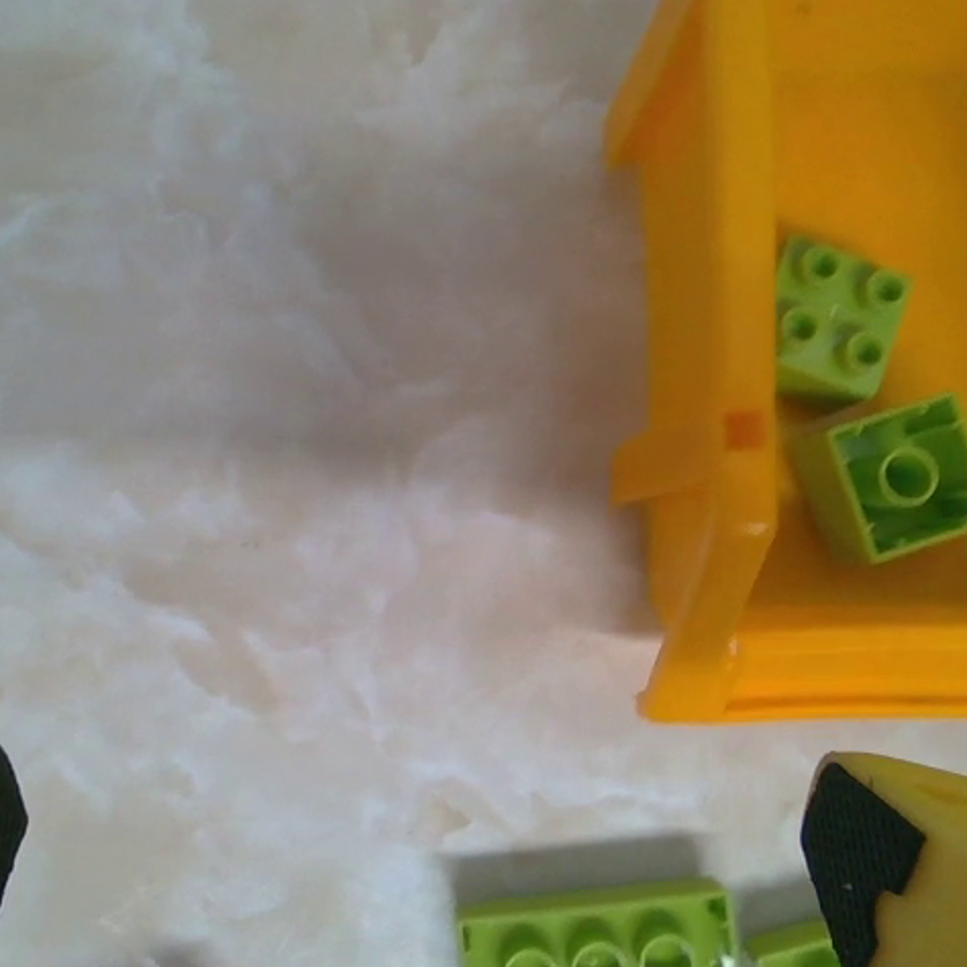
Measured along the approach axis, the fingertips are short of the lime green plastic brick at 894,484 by 104 mm.
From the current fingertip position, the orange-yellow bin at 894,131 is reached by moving 130 mm right, 66 mm up and 167 mm forward.
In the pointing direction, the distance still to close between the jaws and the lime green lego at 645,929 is 54 mm.
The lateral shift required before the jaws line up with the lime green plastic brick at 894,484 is 116 mm right.
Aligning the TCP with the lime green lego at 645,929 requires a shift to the right.
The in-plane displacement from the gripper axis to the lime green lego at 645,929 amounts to 56 mm right and 101 mm down.
